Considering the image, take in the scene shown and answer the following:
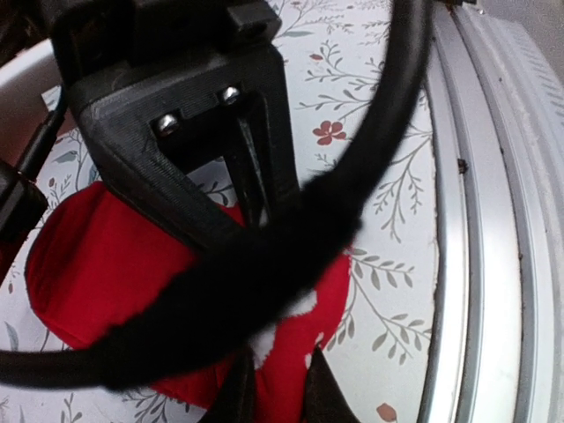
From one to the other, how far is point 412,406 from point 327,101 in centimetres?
16.2

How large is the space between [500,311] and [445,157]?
3.20 inches

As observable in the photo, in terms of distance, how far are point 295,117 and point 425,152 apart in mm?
75

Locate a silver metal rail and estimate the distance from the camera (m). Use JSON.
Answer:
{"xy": [481, 230], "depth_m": 0.116}

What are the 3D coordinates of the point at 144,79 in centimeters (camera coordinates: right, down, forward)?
(-3.6, -3.4, 6.9)

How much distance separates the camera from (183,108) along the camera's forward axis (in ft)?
0.248

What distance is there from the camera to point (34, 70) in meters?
0.062

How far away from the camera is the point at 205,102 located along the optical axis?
79 millimetres

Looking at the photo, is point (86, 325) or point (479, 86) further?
point (479, 86)

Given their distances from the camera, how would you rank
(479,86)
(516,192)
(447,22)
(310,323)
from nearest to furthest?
(310,323) → (516,192) → (479,86) → (447,22)

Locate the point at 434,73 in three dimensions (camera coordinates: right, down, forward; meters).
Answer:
(0.107, -0.092, 0.175)

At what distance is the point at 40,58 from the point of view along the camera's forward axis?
60mm

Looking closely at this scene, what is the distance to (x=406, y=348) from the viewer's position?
9.8 cm

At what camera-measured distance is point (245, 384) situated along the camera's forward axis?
6.9cm

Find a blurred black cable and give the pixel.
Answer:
[264,273]

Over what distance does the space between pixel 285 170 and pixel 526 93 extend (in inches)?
7.73

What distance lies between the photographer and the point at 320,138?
0.156 m

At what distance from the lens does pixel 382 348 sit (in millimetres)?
100

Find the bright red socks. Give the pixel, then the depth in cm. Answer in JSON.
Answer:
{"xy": [106, 273], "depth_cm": 12.8}

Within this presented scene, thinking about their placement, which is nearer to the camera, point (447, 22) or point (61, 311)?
point (61, 311)
